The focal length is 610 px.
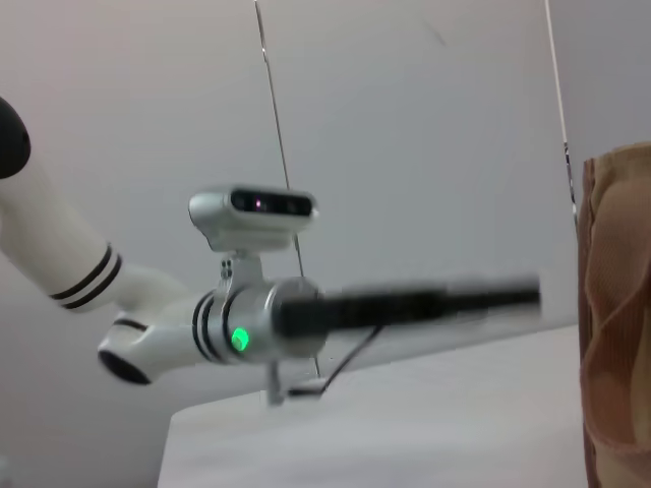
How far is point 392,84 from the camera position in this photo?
829mm

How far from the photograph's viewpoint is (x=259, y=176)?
81.4 cm

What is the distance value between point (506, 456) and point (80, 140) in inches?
24.11

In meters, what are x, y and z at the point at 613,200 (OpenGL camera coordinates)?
(0.142, 0.023, -0.313)

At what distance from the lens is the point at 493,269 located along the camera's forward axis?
34.21 inches

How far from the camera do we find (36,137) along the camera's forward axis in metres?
0.772

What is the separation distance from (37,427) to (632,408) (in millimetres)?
730

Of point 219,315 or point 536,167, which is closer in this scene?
point 219,315

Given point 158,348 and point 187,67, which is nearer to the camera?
point 158,348

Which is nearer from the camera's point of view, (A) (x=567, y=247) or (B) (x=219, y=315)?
(B) (x=219, y=315)

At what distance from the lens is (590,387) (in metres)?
0.319

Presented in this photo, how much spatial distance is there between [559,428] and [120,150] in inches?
23.66

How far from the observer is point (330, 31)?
0.812 m

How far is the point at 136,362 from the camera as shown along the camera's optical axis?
0.489m

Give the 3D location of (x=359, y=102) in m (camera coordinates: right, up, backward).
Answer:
(0.036, 0.192, -0.824)

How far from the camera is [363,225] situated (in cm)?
83.8

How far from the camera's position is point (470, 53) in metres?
0.839

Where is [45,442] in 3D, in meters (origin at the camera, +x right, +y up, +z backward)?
(-0.369, -0.254, -0.799)

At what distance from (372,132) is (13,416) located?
59.1 cm

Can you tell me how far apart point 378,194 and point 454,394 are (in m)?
0.283

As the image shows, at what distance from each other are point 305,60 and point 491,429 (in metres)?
0.507
